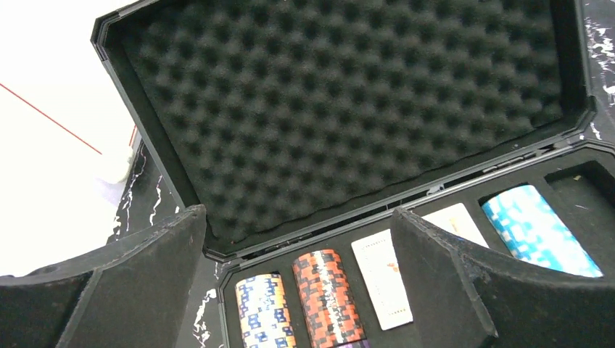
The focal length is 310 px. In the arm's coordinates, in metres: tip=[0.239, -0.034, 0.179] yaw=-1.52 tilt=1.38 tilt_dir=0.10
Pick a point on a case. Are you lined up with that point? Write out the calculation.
Case: at (329, 112)
Spot straight below the gripper: (334, 263)
Offset right in the picture ≈ 0.007 m
Offset up in the picture ≈ 0.118 m
Picture right, in the arm's axes = (cos(yaw), sin(yaw)) = (cos(-1.52), sin(-1.52)) = (0.051, -0.999)
Picture up, in the arm's axes = (-sin(yaw), cos(yaw)) = (0.999, 0.051)
Move = offset right * picture right + offset up * picture up = 0.007 * (0.051, -0.999) + 0.118 * (0.999, 0.051) = (0.118, -0.001) m
Goal = tip + move = (0.239, -0.034) + (0.118, -0.001) = (0.357, -0.035) m
Length of the move = sqrt(0.118^2 + (-0.001)^2) = 0.118 m
Lined up (within 0.02 m)? 0.118 >= 0.02, so no
